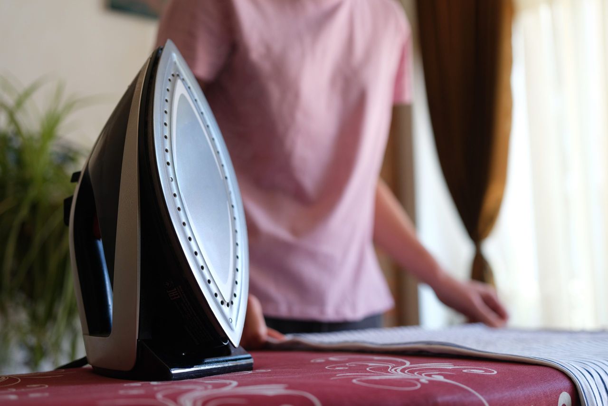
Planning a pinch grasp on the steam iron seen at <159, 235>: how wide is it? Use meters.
0.144
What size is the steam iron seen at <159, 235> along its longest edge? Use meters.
0.270
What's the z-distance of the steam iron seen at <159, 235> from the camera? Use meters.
0.712
